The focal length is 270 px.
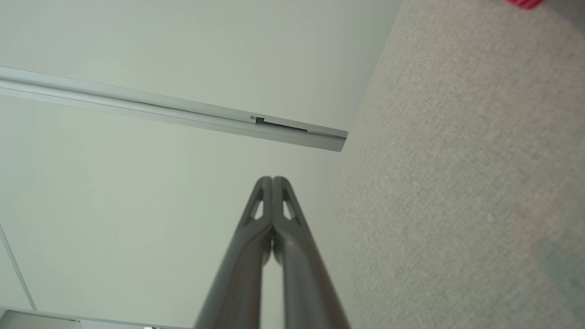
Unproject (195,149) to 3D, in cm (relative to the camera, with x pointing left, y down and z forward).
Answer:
(26.7, -4.0, 71.7)

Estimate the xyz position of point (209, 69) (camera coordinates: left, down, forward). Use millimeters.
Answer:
(193, -221, 615)

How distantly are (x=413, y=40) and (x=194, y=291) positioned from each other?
1.08 metres

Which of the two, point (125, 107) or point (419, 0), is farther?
point (125, 107)

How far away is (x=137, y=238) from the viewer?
0.85 meters

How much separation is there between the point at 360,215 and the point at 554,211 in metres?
0.19

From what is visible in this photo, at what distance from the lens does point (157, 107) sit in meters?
0.65

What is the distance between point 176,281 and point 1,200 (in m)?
0.61

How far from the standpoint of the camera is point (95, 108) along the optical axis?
0.63m

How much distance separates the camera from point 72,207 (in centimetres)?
76.8

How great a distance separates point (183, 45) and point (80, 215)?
0.63 m

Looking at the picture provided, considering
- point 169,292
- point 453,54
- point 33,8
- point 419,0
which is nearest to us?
point 453,54

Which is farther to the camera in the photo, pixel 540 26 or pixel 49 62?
pixel 49 62

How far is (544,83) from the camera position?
142 millimetres

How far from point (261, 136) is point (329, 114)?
7.35 inches

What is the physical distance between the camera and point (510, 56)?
164mm

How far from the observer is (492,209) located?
15.9 cm

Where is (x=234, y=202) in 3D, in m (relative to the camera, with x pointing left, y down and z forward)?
(0.182, 0.115, 0.814)

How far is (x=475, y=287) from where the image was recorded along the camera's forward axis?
0.16m

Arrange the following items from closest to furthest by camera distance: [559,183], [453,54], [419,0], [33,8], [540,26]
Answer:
[559,183] < [540,26] < [453,54] < [419,0] < [33,8]

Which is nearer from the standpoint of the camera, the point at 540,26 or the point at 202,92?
the point at 540,26

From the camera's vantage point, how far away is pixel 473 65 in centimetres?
19.1

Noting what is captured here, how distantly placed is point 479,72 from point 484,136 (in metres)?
0.04
